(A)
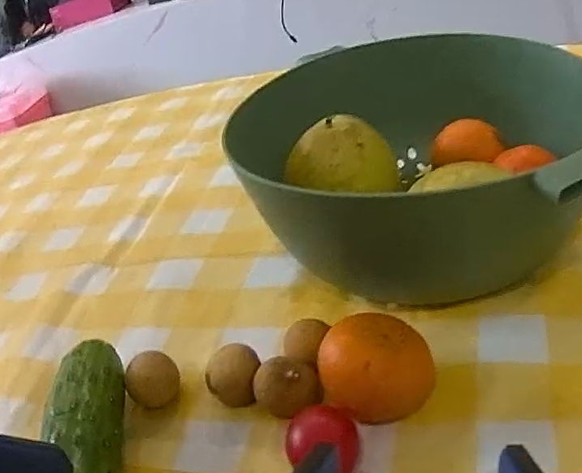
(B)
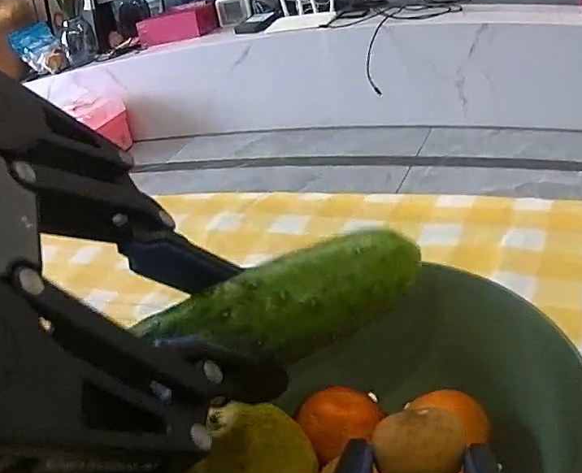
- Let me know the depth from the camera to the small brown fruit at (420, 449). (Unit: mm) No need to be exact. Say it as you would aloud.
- One hundred thirty millimetres.
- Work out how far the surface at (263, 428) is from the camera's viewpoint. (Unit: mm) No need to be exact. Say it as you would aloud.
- Two hundred twenty-eight millimetres.
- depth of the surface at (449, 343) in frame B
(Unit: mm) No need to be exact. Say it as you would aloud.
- Two hundred seventy millimetres.
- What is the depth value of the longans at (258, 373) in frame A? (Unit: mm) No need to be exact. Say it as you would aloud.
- Two hundred forty-six millimetres.
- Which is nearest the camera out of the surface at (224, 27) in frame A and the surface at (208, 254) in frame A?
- The surface at (208, 254) in frame A.
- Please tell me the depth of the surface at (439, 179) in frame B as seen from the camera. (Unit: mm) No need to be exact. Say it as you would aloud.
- One thousand four hundred twenty millimetres.
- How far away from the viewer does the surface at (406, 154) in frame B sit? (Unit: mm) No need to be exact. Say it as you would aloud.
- One thousand five hundred sixty-five millimetres.
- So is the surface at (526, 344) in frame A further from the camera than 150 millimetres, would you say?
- Yes.
